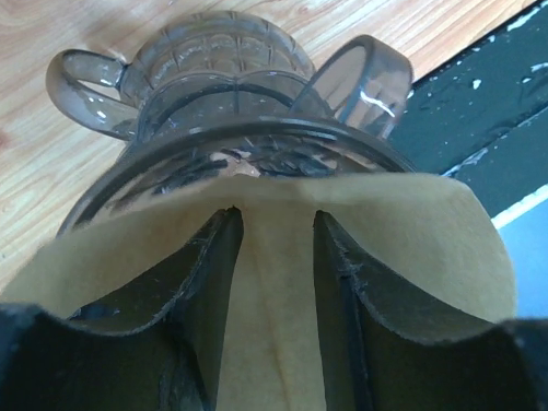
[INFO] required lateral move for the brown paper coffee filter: Left.
